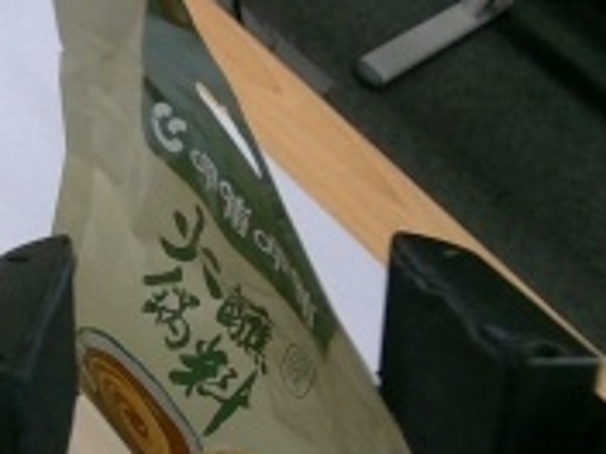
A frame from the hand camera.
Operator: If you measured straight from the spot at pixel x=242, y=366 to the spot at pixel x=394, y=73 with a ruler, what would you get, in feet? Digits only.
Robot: 4.6
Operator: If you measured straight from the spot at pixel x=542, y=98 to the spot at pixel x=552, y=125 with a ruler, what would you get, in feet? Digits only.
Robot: 0.2
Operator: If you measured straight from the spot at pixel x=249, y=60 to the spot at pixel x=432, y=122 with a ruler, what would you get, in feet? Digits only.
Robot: 3.7
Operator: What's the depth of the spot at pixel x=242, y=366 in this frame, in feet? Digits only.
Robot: 0.5
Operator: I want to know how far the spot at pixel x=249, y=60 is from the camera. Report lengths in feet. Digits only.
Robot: 1.4
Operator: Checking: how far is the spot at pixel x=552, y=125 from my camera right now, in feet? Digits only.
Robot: 5.4
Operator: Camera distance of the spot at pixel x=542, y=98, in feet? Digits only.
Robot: 5.5
